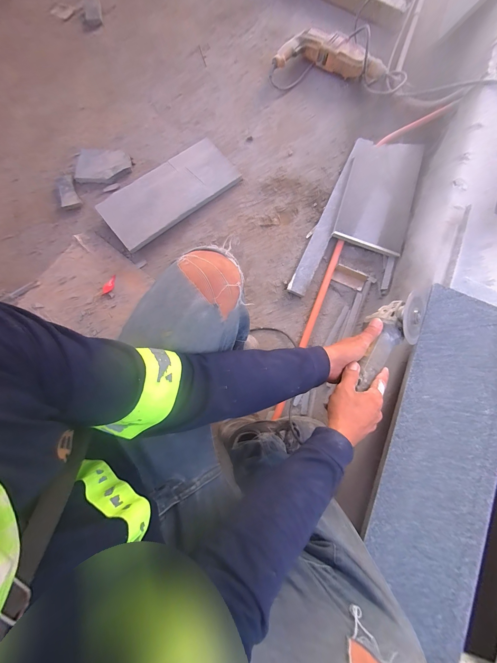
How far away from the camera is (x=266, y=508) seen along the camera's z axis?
0.326m

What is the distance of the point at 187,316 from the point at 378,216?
883mm

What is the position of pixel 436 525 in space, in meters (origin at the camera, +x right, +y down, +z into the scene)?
(0.347, 0.359, 0.487)

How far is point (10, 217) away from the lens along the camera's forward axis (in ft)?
2.857

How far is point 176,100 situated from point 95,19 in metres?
0.455

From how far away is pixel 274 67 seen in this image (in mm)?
936

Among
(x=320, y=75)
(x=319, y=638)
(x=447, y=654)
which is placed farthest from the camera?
(x=320, y=75)

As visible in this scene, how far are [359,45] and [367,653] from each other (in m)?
1.510

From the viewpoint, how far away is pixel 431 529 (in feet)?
1.593

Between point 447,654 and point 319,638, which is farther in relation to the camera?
point 447,654

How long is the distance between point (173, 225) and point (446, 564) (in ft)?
3.392

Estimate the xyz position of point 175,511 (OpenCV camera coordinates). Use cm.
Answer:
(-10.1, 24.8, 36.4)

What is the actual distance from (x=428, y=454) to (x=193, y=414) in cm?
46.5

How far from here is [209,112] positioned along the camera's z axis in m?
0.951

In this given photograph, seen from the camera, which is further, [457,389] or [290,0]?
[290,0]

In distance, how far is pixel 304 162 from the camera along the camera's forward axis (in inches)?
36.35

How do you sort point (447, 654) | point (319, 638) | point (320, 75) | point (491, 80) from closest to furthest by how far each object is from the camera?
point (319, 638)
point (447, 654)
point (491, 80)
point (320, 75)

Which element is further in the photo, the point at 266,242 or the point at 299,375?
the point at 266,242

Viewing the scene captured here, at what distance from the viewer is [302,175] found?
918 millimetres

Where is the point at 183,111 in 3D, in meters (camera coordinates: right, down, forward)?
(-0.237, -0.796, 0.953)

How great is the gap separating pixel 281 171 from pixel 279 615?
1.087 metres

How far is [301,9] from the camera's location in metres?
1.014

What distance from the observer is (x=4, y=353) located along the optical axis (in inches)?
7.47
